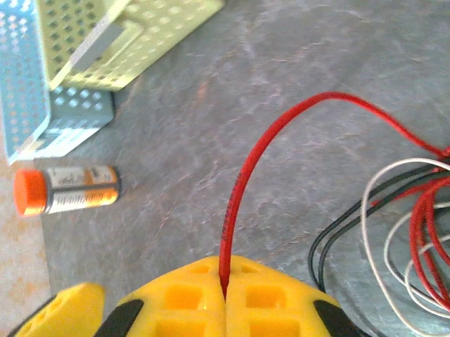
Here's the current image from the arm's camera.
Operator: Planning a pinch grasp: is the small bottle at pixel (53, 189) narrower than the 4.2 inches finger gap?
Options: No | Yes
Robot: Yes
